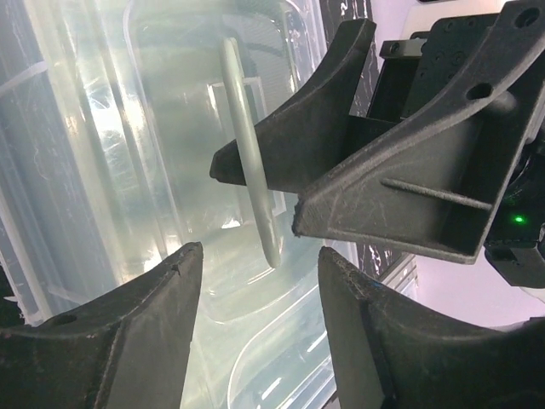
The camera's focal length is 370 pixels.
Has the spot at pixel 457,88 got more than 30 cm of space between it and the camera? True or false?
false
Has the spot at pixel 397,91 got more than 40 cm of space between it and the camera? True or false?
false
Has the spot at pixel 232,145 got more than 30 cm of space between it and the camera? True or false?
false
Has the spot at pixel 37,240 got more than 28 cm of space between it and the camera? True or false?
false
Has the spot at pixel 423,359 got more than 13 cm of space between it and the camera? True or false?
false
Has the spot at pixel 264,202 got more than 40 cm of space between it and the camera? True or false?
false
